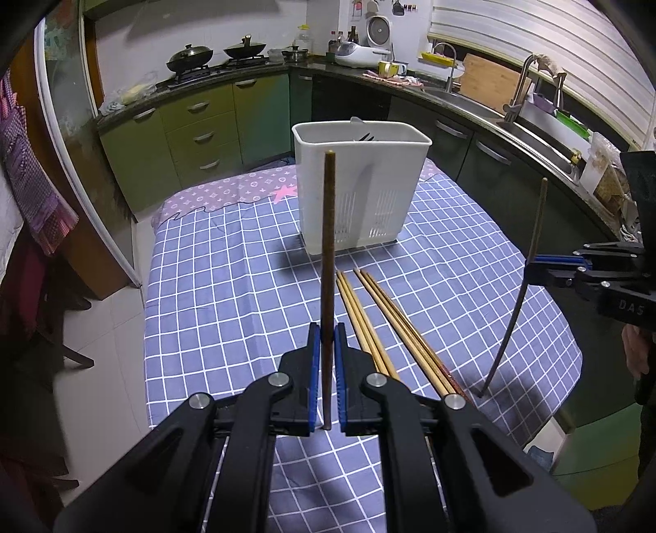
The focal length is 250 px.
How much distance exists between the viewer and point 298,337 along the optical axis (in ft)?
0.862

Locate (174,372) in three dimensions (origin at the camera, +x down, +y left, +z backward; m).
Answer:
(0.113, 0.166, -0.225)

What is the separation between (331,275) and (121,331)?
4.439 feet

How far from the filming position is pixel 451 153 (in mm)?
793

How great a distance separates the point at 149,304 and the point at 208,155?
1532 mm

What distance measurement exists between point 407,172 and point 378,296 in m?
0.148

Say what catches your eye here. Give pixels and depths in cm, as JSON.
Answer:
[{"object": "white utensil basket", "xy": [361, 185], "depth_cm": 25.7}, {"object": "bench", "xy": [230, 287], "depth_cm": 29.8}]

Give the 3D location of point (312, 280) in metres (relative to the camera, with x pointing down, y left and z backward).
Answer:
(0.013, 0.016, -0.309)

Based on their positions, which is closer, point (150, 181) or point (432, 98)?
point (432, 98)

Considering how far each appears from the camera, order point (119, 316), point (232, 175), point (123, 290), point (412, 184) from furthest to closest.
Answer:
point (232, 175)
point (123, 290)
point (119, 316)
point (412, 184)

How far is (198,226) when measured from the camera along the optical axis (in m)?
0.364

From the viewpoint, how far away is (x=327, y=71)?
3.419ft

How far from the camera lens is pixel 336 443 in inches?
7.69

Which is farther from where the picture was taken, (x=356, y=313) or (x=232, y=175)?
(x=232, y=175)

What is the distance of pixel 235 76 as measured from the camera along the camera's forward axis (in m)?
1.134

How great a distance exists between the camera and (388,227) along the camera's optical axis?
0.328m

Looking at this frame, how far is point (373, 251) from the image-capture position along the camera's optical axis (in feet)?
1.123

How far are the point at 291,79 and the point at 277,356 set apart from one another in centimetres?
173.2
